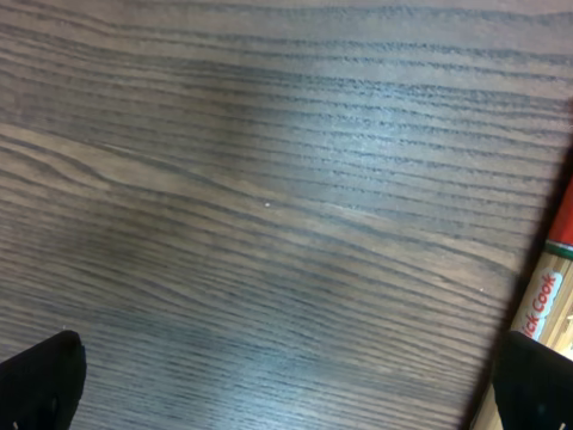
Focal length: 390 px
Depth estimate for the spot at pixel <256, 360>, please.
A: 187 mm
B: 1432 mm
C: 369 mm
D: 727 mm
A
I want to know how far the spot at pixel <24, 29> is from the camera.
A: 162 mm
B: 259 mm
A
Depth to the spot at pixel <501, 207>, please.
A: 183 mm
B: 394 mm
A
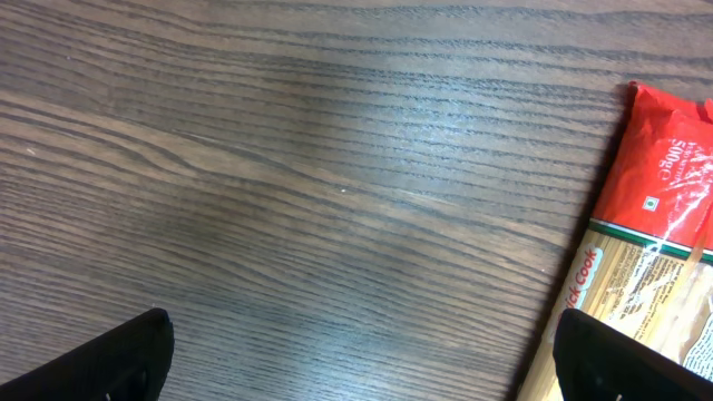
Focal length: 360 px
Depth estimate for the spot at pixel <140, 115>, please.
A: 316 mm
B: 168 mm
B
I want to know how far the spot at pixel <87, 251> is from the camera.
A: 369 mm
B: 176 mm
B
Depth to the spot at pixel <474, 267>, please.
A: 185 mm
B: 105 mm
A
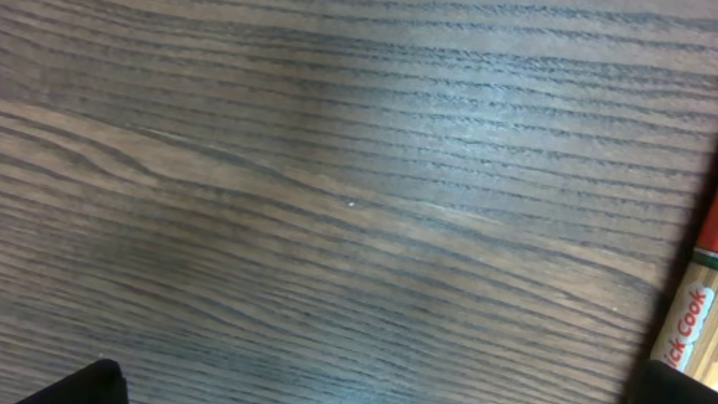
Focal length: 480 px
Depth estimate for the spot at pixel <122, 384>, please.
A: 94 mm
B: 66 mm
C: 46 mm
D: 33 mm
A
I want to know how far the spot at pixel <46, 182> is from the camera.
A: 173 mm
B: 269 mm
A
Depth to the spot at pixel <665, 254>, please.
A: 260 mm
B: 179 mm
B
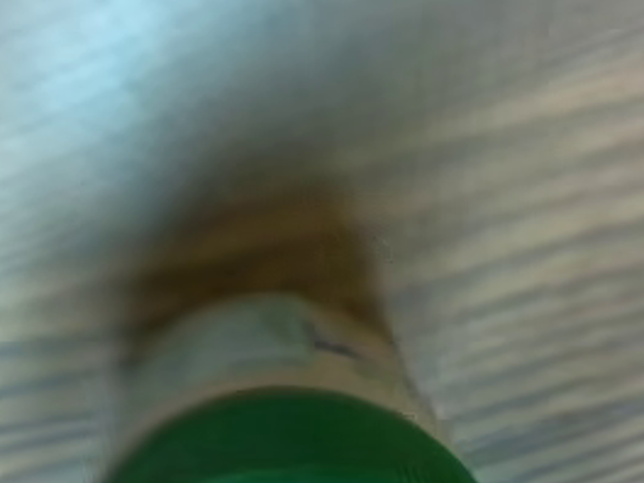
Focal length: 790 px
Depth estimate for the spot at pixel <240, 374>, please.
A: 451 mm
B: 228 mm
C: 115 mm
C
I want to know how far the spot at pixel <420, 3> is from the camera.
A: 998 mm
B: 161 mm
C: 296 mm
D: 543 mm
B
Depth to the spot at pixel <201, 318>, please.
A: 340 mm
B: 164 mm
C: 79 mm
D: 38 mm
B
